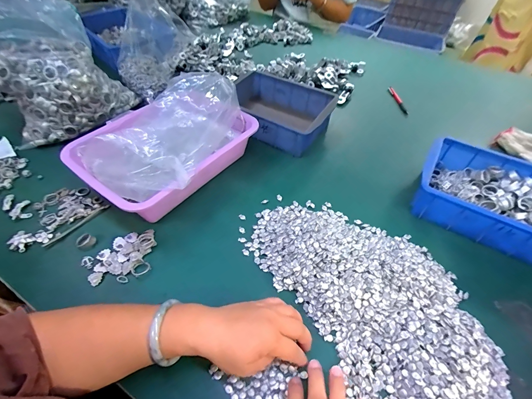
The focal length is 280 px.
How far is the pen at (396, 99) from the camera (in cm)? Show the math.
Opposite edges: (389, 87), (408, 115)
Physical span across the line of sight ~ 9.2 cm
Apparent span = sqrt((408 - 389)**2 + (115 - 87)**2) = 34 px
Distance from the camera = focal length * physical span / apparent span = 280 * 9.2 / 34 = 75.8 cm
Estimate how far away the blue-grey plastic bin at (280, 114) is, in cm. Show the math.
Opposite edges: (235, 81), (331, 112)
Physical span across the line of sight ~ 23.7 cm
Apparent span = sqrt((331 - 235)**2 + (112 - 81)**2) = 101 px
Distance from the camera = focal length * physical span / apparent span = 280 * 23.7 / 101 = 65.7 cm
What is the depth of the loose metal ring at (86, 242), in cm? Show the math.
Opposite edges: (75, 241), (96, 241)
Physical span across the line of sight ~ 3.3 cm
Apparent span = 96 - 75 = 21 px
Distance from the camera = focal length * physical span / apparent span = 280 * 3.3 / 21 = 44.0 cm
